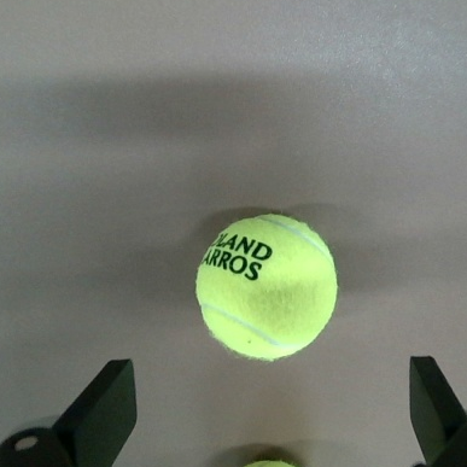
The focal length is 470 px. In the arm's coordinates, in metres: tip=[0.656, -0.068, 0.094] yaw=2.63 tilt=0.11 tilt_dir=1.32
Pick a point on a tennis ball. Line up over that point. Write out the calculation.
Tennis ball: pixel (267, 285)
Spot straight below the gripper: (274, 314)
Offset right in the image ≈ -0.002 m
Offset up in the image ≈ 0.012 m
Image right, in the arm's axes = (cos(yaw), sin(yaw)) = (cos(2.63), sin(2.63)) = (-0.872, 0.490)
Image up, in the arm's axes = (-sin(yaw), cos(yaw)) = (-0.490, -0.872)
Move = offset right × image right + offset up × image up = -0.002 × (-0.872, 0.490) + 0.012 × (-0.490, -0.872) = (-0.004, -0.011) m
New position = tip + move = (0.656, -0.068) + (-0.004, -0.011) = (0.652, -0.079) m
Distance to move = √((-0.004)² + (-0.011)²) = 0.012 m
Lined up to begin with (within 0.02 m)? 0.012 < 0.02, so yes
